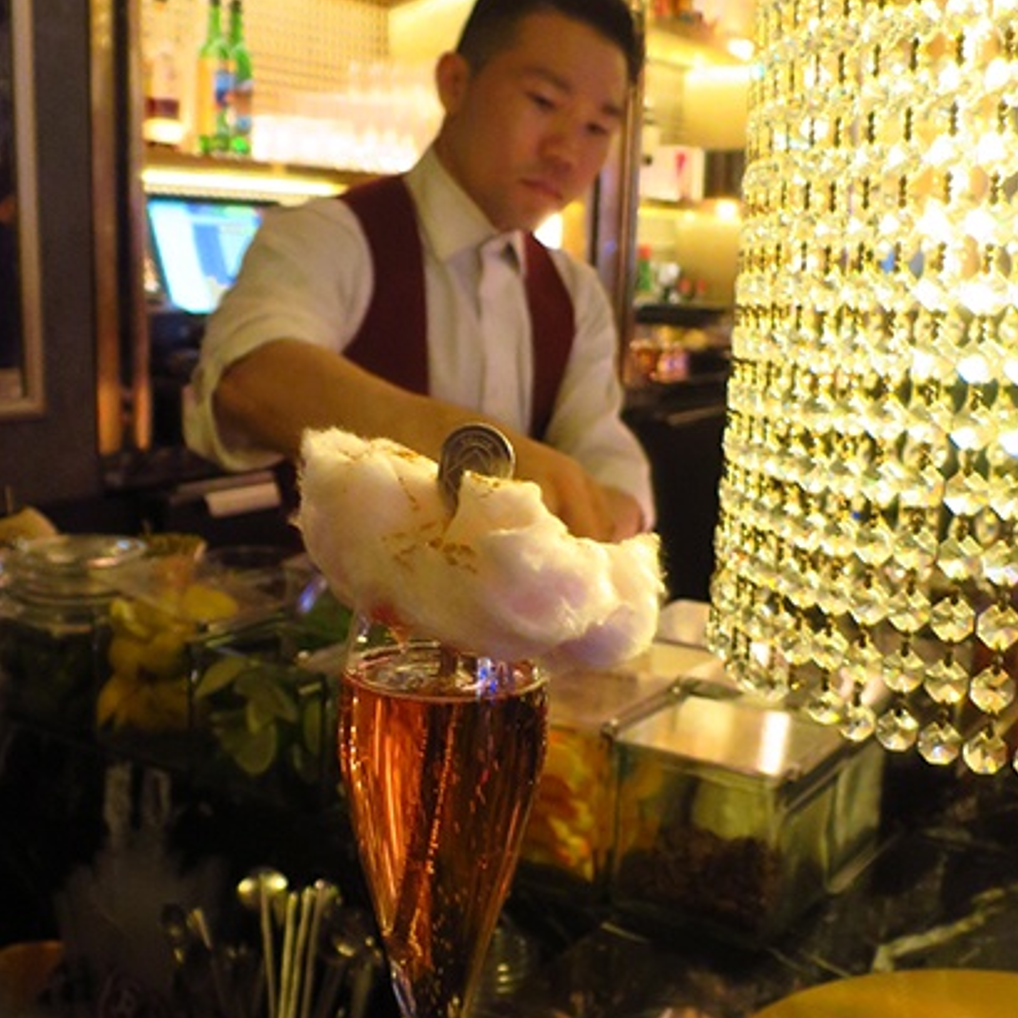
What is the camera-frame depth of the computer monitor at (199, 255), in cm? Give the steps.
Opposite edges: (145, 207), (268, 207)
Actual size across the view ≈ 23.4 cm
Size in pixels = 268 − 145 = 123 px
Focal length ≈ 1390 px
Depth = focal length × actual size / size in pixels = 1390 × 23.4 / 123 = 264.4 cm
